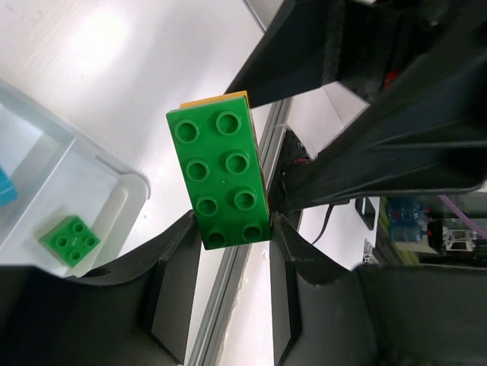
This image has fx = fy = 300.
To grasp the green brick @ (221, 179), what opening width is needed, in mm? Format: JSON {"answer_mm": 32}
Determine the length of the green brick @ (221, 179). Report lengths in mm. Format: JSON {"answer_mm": 63}
